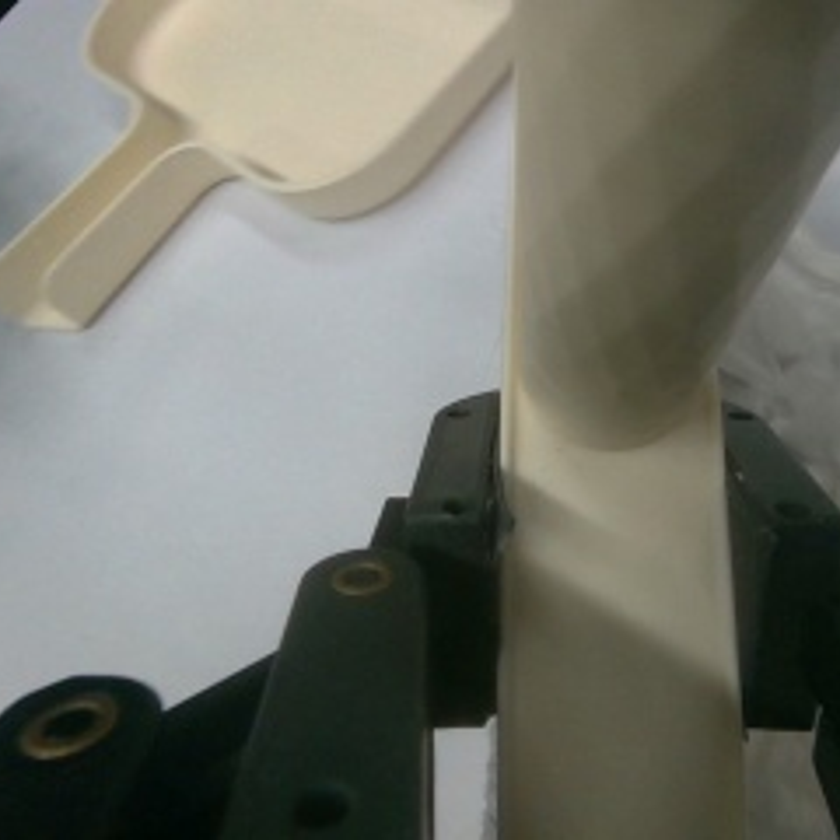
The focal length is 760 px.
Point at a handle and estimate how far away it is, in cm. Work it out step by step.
Pixel: (61, 271)
Edge pixels: (65, 193), (137, 264)
Span in pixels = sqrt((137 - 65)^2 + (264 - 193)^2) = 101 px
Real span ≈ 3.3 cm
Distance from the camera = focal length * real span / span in pixels = 760 * 3.3 / 101 = 24.8 cm
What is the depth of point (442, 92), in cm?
21.4
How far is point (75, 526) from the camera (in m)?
0.22
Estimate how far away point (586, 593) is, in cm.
8.3
